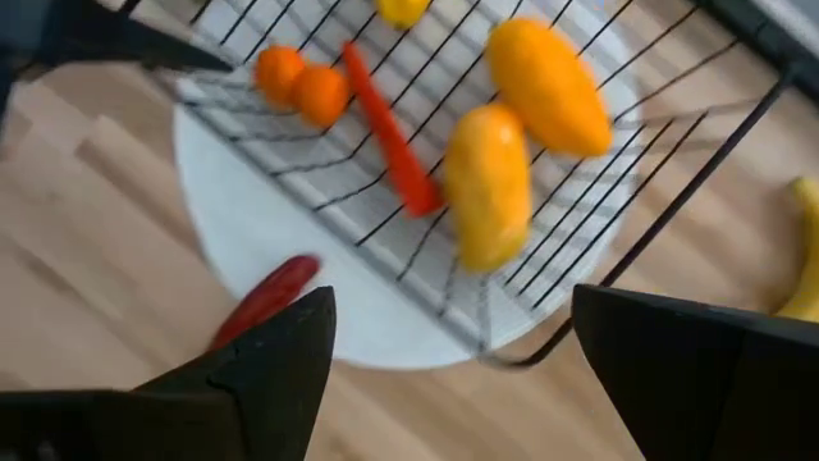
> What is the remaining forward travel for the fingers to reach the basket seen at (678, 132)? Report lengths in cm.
24.1 cm.
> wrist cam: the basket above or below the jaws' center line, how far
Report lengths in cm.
1.5 cm up.
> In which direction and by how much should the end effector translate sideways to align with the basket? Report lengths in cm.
20.1 cm right.
